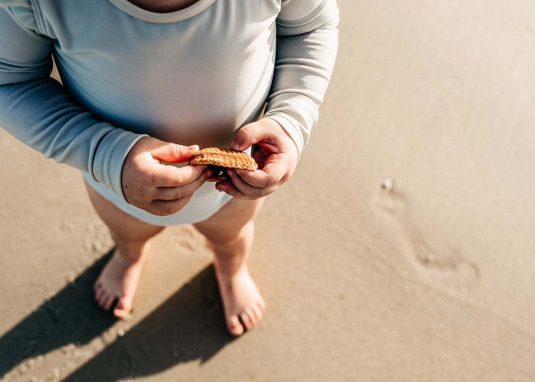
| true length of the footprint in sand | 17 cm |
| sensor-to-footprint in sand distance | 71 cm |
